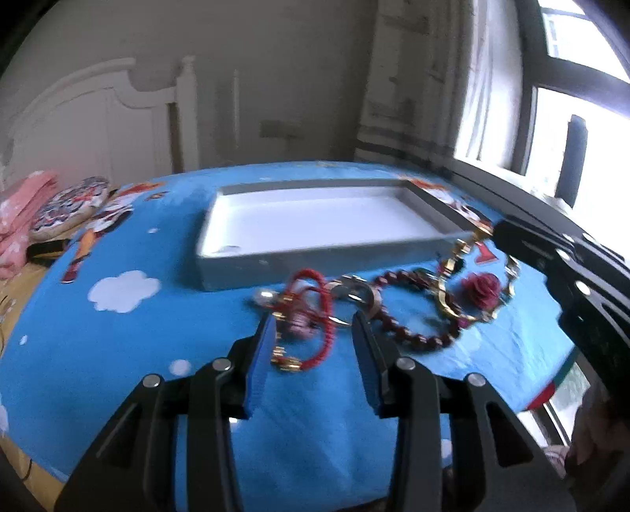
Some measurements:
Looking at this photo, what's the depth of the dark red fabric rose at (484, 290) in inches? Number only. 6.7
What's the depth to the pearl-like bead at (264, 295) in inches? Number only. 6.9
Verify: point (339, 167) has smaller depth from the camera than the blue cartoon-print bed sheet at (118, 335). no
Based on this photo, what's the distance between point (313, 369) and the dark red fabric rose at (484, 290) in inches? Number only. 6.1
Point (206, 344) is how far from the pearl-like bead at (264, 295) in inches? Number only. 2.2
Work out how far point (455, 119) is from the camera's viewpoint. (Unit: inches) Number only. 18.3
